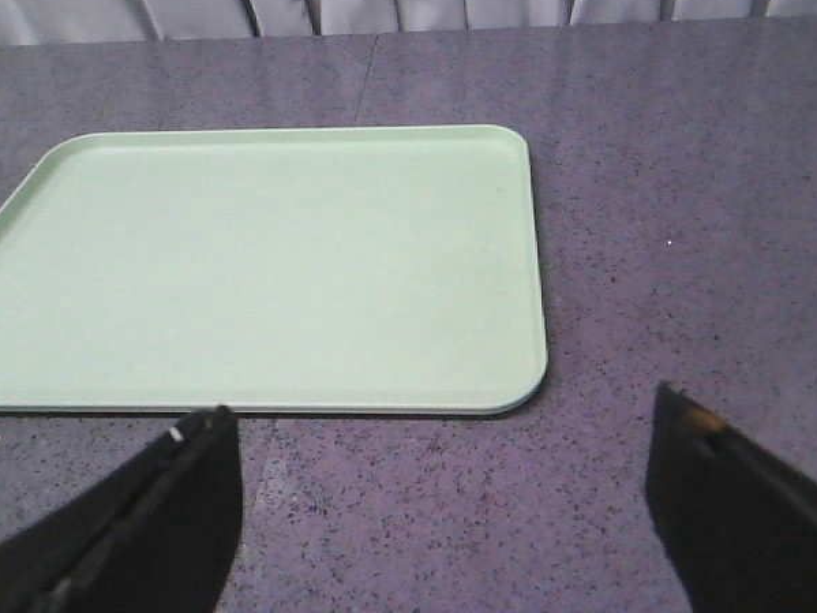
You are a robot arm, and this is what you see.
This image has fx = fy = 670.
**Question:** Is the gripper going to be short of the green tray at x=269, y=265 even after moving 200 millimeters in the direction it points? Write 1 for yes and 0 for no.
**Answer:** 1

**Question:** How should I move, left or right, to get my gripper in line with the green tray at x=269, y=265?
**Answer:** Left

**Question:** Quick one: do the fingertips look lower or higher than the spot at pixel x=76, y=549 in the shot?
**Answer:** Higher

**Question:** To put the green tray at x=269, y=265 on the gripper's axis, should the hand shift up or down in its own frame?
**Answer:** Down

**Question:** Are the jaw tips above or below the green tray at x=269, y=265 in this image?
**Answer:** Below

